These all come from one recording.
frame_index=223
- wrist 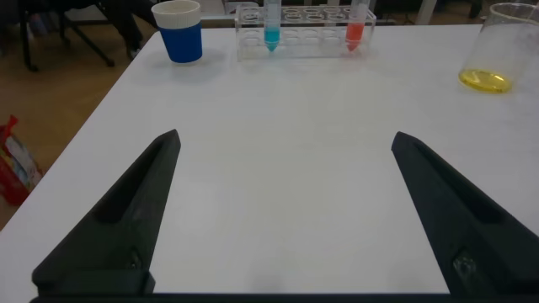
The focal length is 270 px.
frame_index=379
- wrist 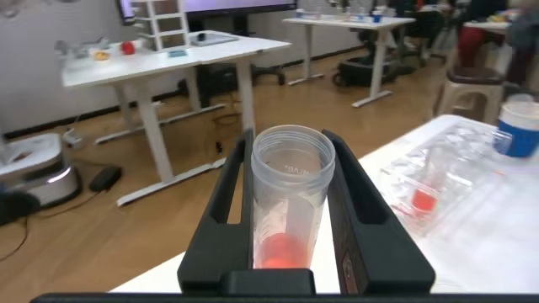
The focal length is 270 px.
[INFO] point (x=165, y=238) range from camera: 1302 mm.
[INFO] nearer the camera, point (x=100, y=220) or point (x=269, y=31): Point (x=100, y=220).
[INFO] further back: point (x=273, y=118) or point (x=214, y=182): Point (x=273, y=118).
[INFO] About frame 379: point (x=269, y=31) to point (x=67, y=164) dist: 2804 mm.
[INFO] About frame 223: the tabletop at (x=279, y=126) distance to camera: 361 mm.
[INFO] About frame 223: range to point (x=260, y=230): 253 mm.
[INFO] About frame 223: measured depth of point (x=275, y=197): 279 mm.
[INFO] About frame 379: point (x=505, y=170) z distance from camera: 469 mm.
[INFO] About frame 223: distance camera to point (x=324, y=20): 494 mm.
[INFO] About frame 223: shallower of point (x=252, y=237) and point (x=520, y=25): Point (x=252, y=237).
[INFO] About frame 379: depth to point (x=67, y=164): 1614 mm.
